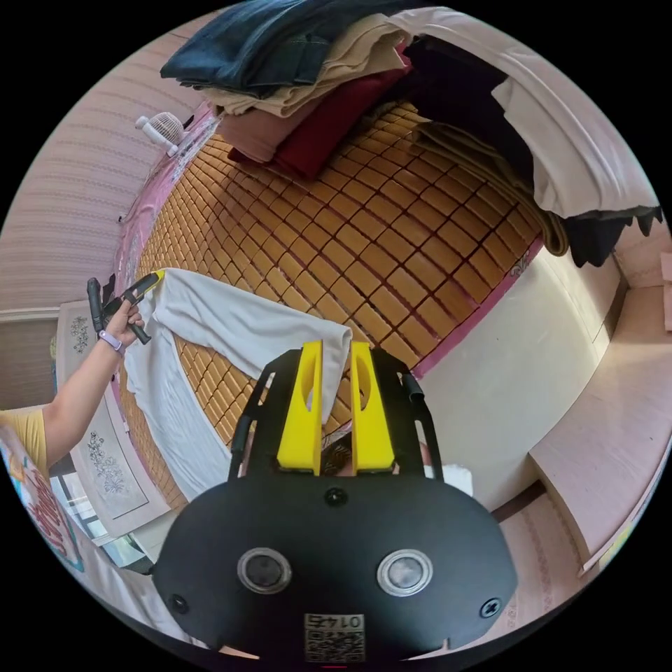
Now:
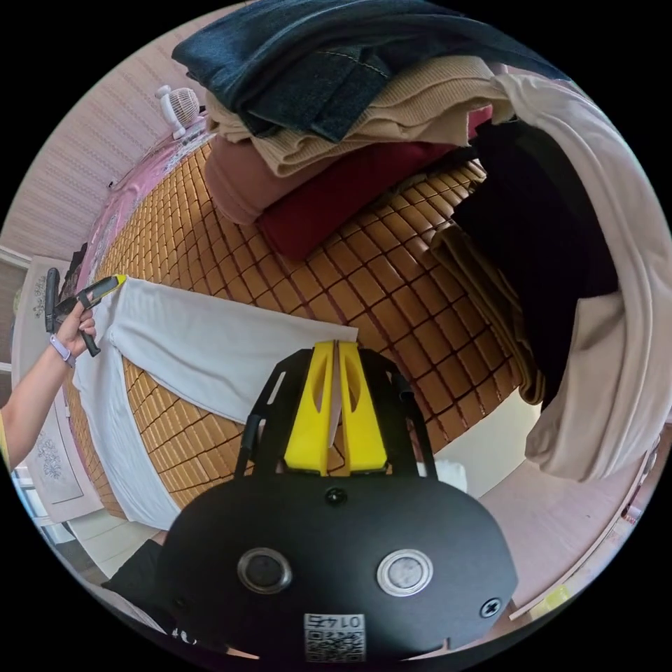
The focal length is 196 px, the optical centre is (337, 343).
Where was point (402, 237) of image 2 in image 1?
[389, 142]
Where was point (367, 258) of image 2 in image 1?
[366, 161]
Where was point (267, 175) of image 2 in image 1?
[275, 120]
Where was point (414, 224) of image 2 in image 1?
[397, 133]
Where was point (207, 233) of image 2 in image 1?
[232, 196]
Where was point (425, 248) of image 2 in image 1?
[410, 143]
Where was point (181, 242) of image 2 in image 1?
[210, 214]
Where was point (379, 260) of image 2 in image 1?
[375, 160]
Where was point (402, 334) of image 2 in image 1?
[410, 202]
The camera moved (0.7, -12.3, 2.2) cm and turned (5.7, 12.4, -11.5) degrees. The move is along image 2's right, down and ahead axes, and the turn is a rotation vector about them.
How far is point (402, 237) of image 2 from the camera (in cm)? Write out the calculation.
In image 1: (389, 142)
Lens distortion: too large to triangulate
Depth: about 20.8 cm
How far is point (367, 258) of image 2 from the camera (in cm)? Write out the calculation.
In image 1: (366, 161)
Lens distortion: too large to triangulate
Depth: about 21.1 cm
